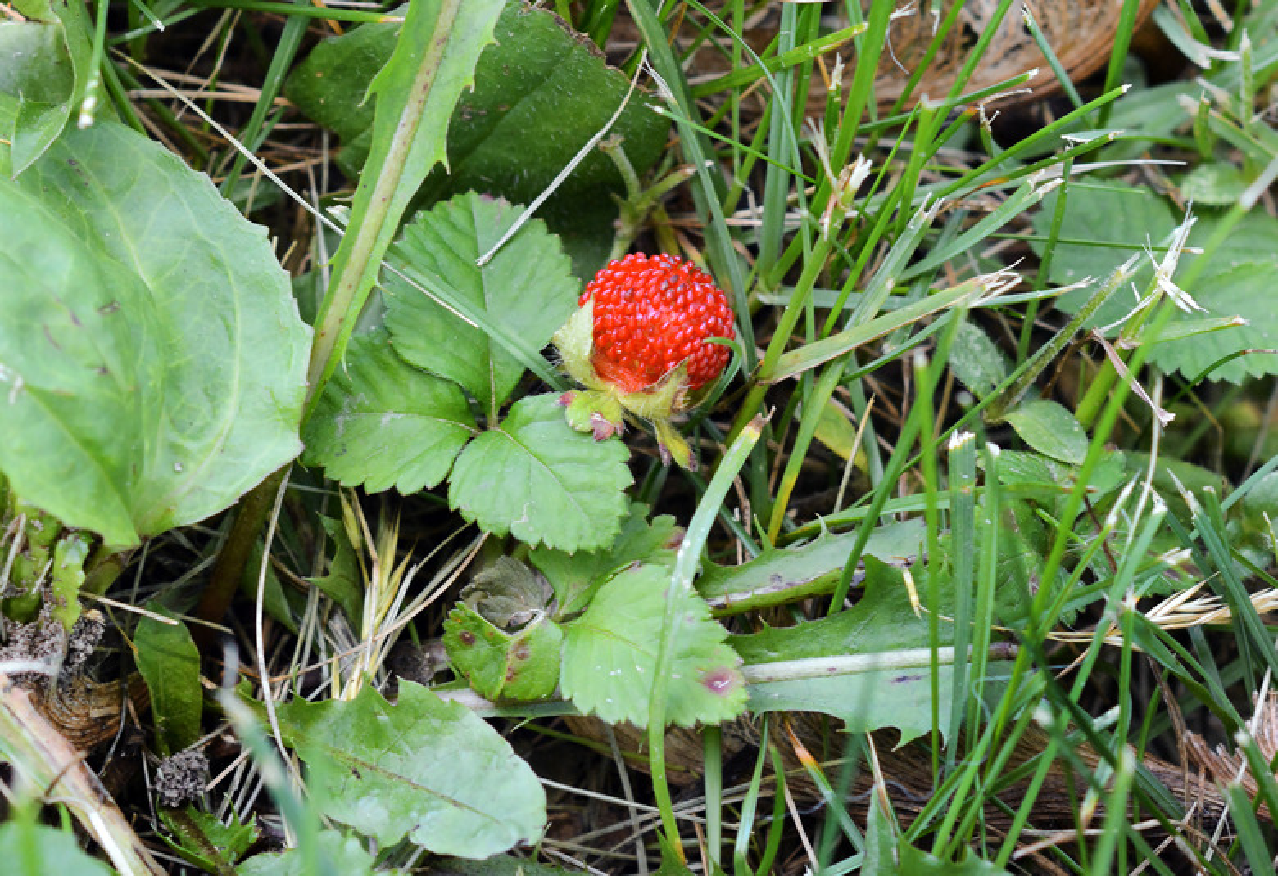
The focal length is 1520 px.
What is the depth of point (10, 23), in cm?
12.3
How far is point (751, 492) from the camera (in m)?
0.13
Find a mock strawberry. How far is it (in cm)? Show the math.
Location: (644, 346)
Endpoints: (600, 439), (682, 261)
Apparent size = √((682 - 600)² + (439 - 261)²) = 196 px
True size ≈ 1.6 cm
Depth = focal length · true size / apparent size = 1520 · 1.6 / 196 = 12.4 cm
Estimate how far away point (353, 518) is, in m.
0.13
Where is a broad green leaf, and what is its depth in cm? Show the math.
Location: (416, 772)
Endpoints: (279, 716), (544, 821)
Apparent size = √((544 - 279)² + (821 - 716)²) = 285 px
True size ≈ 2.1 cm
Depth = focal length · true size / apparent size = 1520 · 2.1 / 285 = 11.2 cm
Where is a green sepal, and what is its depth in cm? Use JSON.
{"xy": [579, 346], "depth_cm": 12.2}
